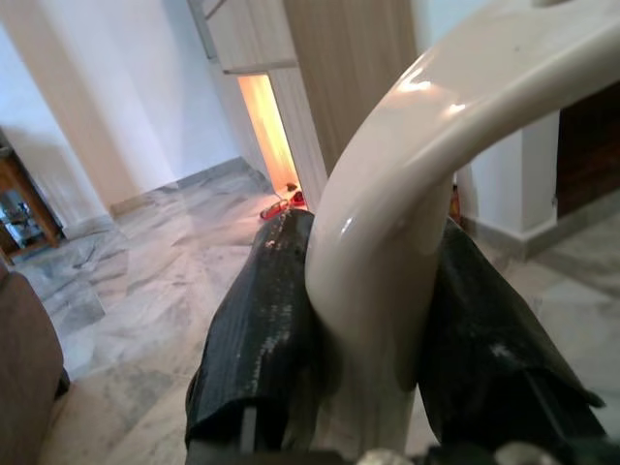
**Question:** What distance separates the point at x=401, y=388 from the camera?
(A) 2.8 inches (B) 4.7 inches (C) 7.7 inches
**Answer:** (A) 2.8 inches

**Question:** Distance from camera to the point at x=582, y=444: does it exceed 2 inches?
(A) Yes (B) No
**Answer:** (A) Yes

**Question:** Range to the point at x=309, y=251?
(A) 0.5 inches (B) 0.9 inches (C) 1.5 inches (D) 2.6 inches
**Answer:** (D) 2.6 inches

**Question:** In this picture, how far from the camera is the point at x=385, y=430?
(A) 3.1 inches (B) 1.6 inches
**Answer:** (A) 3.1 inches

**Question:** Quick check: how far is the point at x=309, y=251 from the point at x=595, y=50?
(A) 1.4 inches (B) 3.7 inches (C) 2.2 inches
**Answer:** (C) 2.2 inches

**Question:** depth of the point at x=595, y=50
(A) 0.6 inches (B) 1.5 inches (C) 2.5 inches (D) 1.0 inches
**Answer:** (C) 2.5 inches

